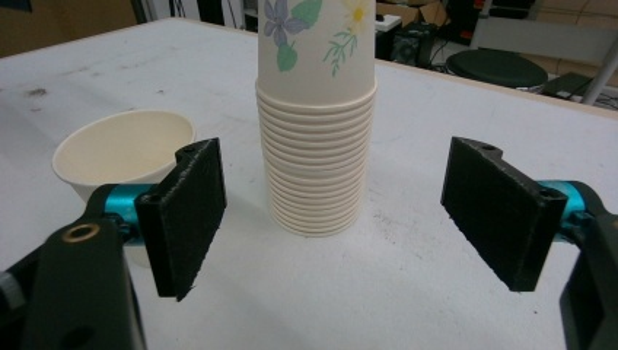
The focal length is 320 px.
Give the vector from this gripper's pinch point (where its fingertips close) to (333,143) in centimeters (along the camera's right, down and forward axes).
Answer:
(0.5, -2.4, 6.5)

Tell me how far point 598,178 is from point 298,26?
0.295 meters

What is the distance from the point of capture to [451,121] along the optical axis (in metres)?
0.345

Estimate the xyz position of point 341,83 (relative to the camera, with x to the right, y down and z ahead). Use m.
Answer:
(0.017, -0.046, 0.159)

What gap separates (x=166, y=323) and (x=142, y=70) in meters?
0.404

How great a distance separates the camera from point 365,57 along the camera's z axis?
160 mm

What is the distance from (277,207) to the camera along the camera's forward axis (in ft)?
0.726

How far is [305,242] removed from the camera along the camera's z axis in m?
0.218

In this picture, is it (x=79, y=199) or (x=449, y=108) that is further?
(x=449, y=108)

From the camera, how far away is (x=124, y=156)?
0.202m

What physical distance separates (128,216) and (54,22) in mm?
2032

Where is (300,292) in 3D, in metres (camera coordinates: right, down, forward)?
(-0.005, 0.071, 0.190)

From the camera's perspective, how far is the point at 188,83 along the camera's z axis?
1.393ft

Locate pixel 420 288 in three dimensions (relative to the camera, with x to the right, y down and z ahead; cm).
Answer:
(6.8, 6.9, 19.2)

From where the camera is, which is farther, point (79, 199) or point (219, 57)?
point (219, 57)

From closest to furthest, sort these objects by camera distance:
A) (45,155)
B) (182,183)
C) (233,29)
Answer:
(182,183) < (45,155) < (233,29)

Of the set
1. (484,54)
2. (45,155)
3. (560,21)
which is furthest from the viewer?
(560,21)

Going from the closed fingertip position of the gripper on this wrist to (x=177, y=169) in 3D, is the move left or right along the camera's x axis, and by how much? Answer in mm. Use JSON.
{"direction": "left", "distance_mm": 44}

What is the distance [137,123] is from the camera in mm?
199

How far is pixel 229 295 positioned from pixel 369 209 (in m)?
0.118

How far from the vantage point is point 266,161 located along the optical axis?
0.683 feet

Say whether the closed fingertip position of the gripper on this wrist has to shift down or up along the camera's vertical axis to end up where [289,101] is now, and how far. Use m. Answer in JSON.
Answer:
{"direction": "up", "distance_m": 0.044}

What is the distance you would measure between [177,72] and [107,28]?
1.701 m

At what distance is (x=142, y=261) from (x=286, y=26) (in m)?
0.166

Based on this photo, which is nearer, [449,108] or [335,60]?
[335,60]

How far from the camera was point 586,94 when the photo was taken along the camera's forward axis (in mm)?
1517

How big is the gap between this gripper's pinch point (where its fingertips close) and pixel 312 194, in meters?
0.087
